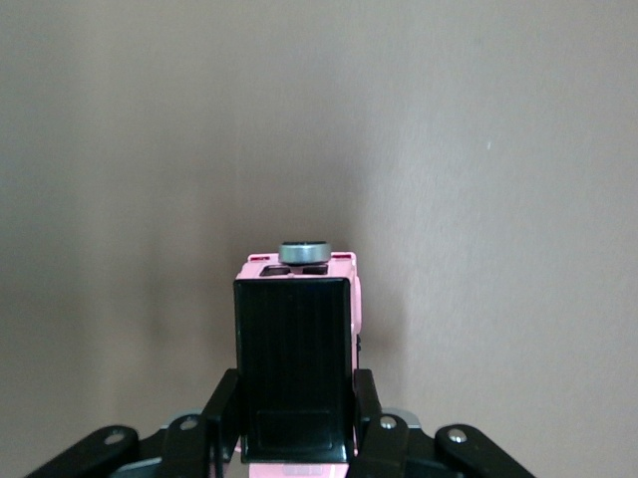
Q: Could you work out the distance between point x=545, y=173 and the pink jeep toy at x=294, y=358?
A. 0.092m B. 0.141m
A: B. 0.141m
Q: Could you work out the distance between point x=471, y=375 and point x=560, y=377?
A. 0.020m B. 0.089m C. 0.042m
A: C. 0.042m
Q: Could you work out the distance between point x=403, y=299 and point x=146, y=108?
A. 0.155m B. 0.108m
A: A. 0.155m
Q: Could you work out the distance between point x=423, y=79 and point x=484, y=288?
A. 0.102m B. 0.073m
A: A. 0.102m
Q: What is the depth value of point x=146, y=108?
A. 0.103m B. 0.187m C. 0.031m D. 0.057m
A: B. 0.187m
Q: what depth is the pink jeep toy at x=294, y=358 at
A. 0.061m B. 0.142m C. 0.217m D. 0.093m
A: B. 0.142m
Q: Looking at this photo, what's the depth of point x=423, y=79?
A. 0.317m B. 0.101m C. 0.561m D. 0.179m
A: D. 0.179m
